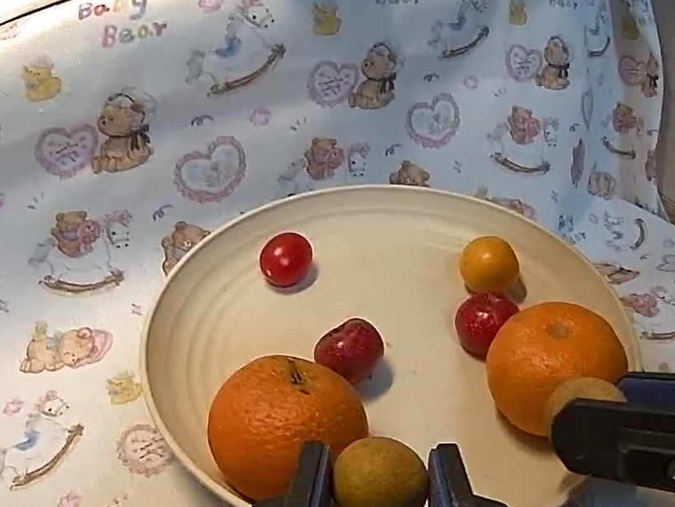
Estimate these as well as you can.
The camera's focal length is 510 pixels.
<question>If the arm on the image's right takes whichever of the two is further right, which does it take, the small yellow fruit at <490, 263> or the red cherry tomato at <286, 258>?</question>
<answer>The small yellow fruit.</answer>
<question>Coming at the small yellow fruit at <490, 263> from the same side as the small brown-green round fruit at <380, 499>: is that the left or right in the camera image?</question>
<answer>Left.</answer>
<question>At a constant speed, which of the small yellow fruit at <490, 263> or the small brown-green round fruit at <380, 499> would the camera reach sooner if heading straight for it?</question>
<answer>The small brown-green round fruit.</answer>
